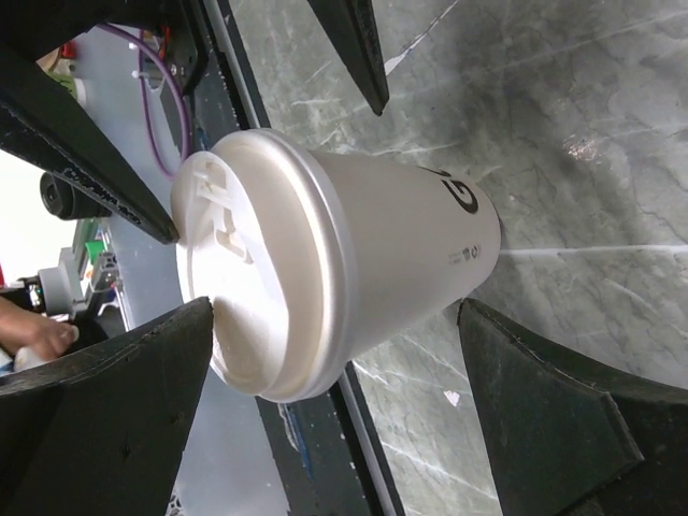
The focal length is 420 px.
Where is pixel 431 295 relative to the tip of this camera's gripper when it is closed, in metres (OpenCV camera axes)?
(0.034, -0.004, 0.001)

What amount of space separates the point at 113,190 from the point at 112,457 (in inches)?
3.03

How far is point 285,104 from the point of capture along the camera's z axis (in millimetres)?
299

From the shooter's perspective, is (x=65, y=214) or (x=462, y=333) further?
(x=65, y=214)

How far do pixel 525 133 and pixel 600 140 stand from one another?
0.097ft

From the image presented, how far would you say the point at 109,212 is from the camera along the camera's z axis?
70.9 centimetres

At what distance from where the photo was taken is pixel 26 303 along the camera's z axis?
0.925m

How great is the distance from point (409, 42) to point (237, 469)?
1.438ft

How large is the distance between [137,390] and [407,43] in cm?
19.7

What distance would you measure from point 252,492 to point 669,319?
0.419 m

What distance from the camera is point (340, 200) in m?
0.118

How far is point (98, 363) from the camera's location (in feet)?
0.287

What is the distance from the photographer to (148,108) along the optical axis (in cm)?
49.6

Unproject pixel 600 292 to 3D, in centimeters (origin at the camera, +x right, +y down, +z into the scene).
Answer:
(9.6, 1.4, 16.2)

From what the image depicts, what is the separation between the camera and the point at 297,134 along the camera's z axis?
0.294 m

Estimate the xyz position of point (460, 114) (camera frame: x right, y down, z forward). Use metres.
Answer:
(0.051, -0.066, 0.197)

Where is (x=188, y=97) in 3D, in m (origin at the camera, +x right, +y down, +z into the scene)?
(-0.159, -0.154, 0.409)

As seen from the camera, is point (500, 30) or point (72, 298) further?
point (72, 298)

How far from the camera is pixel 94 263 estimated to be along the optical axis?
780 millimetres

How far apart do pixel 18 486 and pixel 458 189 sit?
0.157 meters

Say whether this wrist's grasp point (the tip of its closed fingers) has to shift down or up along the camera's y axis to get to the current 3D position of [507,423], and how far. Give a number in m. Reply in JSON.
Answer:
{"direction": "down", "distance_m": 0.023}

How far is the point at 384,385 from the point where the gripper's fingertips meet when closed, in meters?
0.131

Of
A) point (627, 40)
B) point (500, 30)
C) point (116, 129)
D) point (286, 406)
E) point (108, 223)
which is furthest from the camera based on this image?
point (108, 223)

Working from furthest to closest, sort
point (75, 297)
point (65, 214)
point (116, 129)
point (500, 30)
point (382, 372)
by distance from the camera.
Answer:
point (75, 297)
point (65, 214)
point (116, 129)
point (382, 372)
point (500, 30)

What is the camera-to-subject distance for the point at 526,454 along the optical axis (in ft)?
0.308

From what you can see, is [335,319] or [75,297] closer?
[335,319]

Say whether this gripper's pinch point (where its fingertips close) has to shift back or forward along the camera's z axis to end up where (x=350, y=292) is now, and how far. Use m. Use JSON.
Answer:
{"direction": "back", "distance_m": 0.038}
